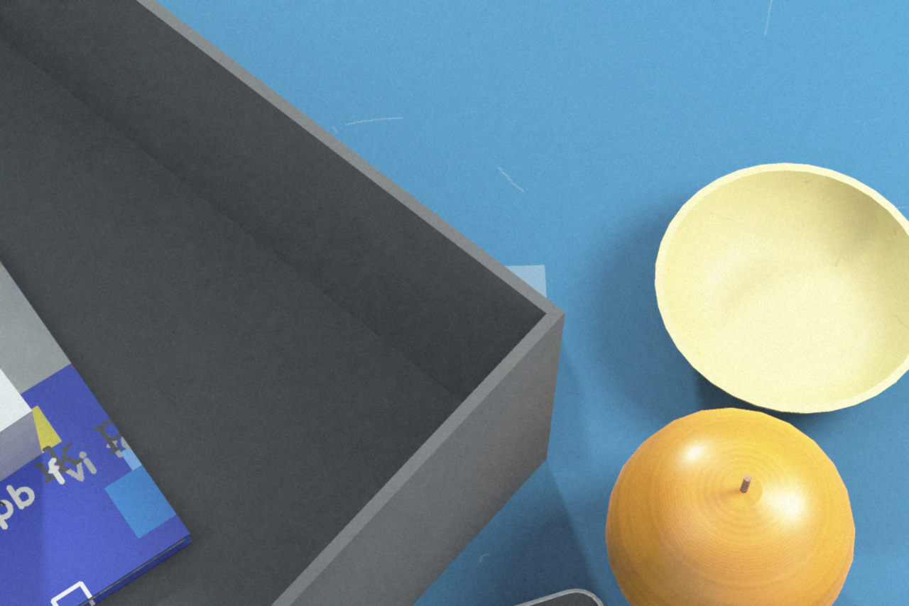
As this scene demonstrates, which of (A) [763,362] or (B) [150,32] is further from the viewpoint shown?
(A) [763,362]

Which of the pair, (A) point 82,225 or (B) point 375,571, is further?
(A) point 82,225

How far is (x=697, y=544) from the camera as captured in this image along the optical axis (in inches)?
27.82

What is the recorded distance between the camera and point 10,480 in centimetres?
77.8

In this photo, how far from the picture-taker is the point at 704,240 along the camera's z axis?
823 mm

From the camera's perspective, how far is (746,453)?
71.7 centimetres

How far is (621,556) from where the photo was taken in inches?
28.67

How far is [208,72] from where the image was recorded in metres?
0.743

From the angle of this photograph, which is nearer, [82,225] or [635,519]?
[635,519]

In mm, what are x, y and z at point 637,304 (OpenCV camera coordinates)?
(69, 1, 826)

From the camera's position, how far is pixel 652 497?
0.718 m

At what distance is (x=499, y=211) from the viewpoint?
843 millimetres

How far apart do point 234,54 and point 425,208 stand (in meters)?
0.197

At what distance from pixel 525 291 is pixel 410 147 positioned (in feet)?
0.579

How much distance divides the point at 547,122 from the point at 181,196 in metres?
0.146

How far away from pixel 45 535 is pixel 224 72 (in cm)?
17.6

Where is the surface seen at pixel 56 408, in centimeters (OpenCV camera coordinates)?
(-14.4, 3.8, 79.1)

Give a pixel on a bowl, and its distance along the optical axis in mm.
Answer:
(789, 287), 825 mm
